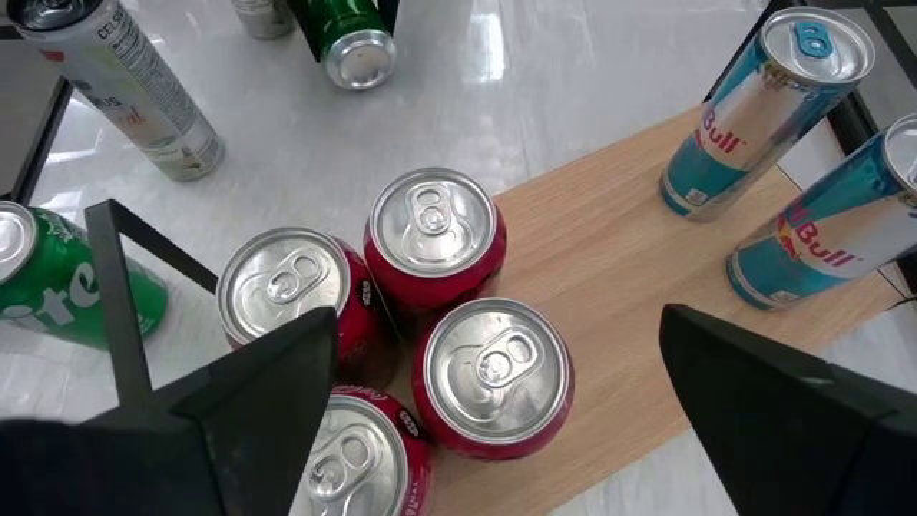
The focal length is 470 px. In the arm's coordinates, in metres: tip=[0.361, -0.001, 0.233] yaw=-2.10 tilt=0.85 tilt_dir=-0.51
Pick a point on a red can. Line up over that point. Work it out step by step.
Red can: at (492, 381)
Where the gripper would land: (491, 398)
Error right in the picture ≈ 0.001 m
Error up in the picture ≈ 0.006 m
Picture right, in the arm's axes = (cos(yaw), sin(yaw)) = (cos(-2.10), sin(-2.10)) = (-0.505, -0.863)
Picture up, in the arm's axes = (-sin(yaw), cos(yaw)) = (0.863, -0.505)
Move = error right · picture right + error up · picture up = 0.001 · (-0.505, -0.863) + 0.006 · (0.863, -0.505) = (0.005, -0.004) m
New position = tip + move = (0.361, -0.001) + (0.005, -0.004) = (0.366, -0.005) m
Distance to move = √(0.005² + (-0.004)²) = 0.006 m
Lined up to begin with (within 0.02 m)? 0.006 < 0.02, so yes
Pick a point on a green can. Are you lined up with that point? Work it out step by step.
Green can: at (49, 284)
Where the gripper would land: (491, 398)
Error right in the picture ≈ -0.244 m
Error up in the picture ≈ 0.072 m
Picture right, in the arm's axes = (cos(yaw), sin(yaw)) = (cos(-2.10), sin(-2.10)) = (-0.505, -0.863)
Picture up, in the arm's axes = (-sin(yaw), cos(yaw)) = (0.863, -0.505)
Move = error right · picture right + error up · picture up = -0.244 · (-0.505, -0.863) + 0.072 · (0.863, -0.505) = (0.185, 0.174) m
New position = tip + move = (0.361, -0.001) + (0.185, 0.174) = (0.546, 0.173) m
Distance to move = √(0.185² + 0.174²) = 0.254 m
Lined up (within 0.02 m)? 0.254 ≥ 0.02, so no
